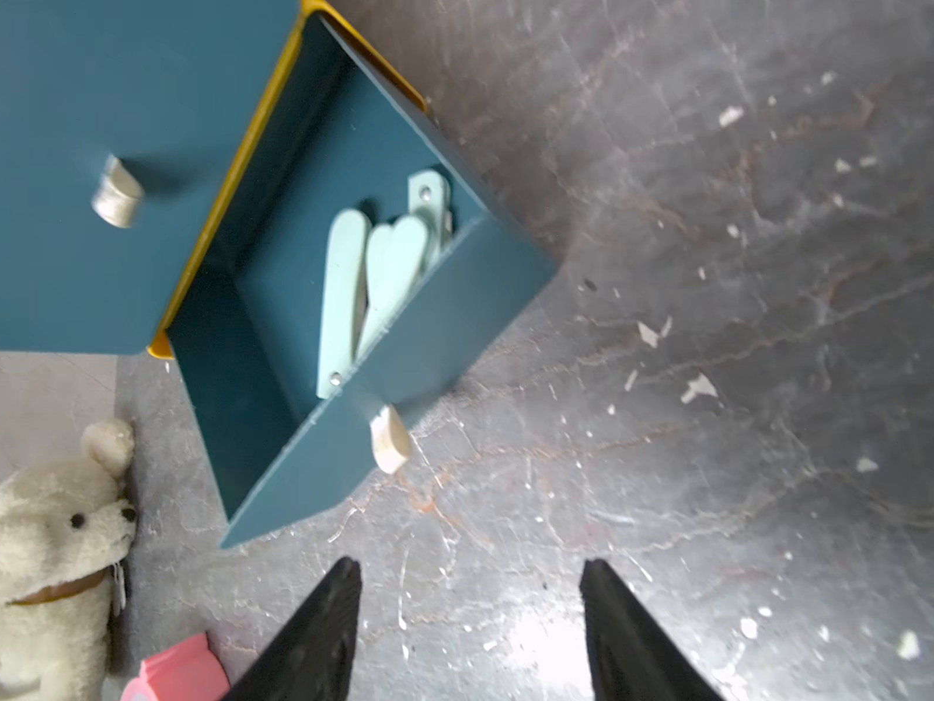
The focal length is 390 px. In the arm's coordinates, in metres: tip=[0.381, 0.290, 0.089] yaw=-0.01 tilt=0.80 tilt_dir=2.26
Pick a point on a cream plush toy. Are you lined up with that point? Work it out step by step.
Cream plush toy: at (39, 559)
Going straight down, the gripper lands at: (580, 507)
Offset right in the picture ≈ -0.436 m
Offset up in the picture ≈ -0.085 m
Picture right, in the arm's axes = (cos(yaw), sin(yaw)) = (cos(-0.01), sin(-0.01)) = (1.000, -0.010)
Picture up, in the arm's axes = (-sin(yaw), cos(yaw)) = (0.010, 1.000)
Move = offset right * picture right + offset up * picture up = -0.436 * (1.000, -0.010) + (-0.085) * (0.010, 1.000) = (-0.437, -0.081) m
Goal = tip + move = (0.381, 0.290) + (-0.437, -0.081) = (-0.056, 0.209) m
Length of the move = sqrt((-0.437)^2 + (-0.081)^2) = 0.444 m
Lined up (within 0.02 m)? 0.444 >= 0.02, so no
